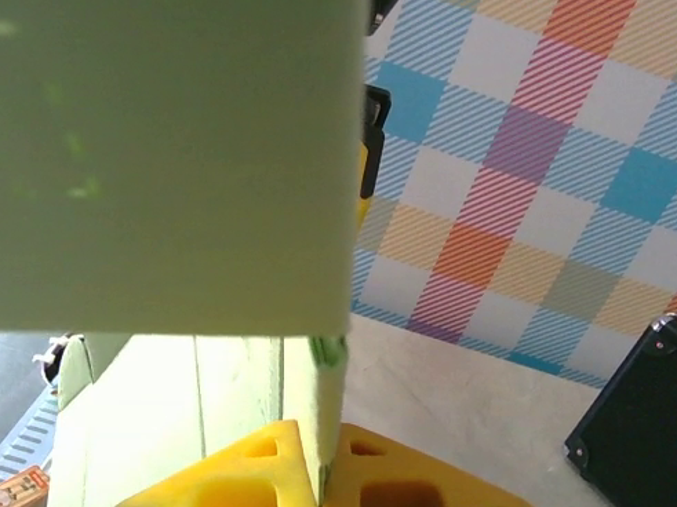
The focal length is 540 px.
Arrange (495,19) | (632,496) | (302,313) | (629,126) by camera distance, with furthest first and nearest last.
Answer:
(629,126), (495,19), (632,496), (302,313)

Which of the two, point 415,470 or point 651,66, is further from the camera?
point 651,66

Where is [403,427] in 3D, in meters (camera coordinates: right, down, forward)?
(0.072, 0.196, 0.612)

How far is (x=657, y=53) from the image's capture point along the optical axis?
67.8 centimetres

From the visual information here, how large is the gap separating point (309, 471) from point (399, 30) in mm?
681

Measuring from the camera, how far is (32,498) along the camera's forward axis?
38.1 cm

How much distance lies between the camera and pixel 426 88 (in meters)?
0.706

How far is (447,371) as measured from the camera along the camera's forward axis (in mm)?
739

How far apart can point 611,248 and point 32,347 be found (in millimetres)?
754

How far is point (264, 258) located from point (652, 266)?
2.861 feet

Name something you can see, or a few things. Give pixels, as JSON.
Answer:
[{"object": "card", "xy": [110, 127]}]

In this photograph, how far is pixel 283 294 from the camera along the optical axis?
64 mm

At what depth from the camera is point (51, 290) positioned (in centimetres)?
6.2

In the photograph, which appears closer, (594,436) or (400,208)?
(594,436)

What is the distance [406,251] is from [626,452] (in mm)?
371

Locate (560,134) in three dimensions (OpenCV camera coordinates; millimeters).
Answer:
(291, -157, 725)

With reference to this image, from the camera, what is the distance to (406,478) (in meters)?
0.072

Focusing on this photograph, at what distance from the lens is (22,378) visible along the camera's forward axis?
1.619 ft
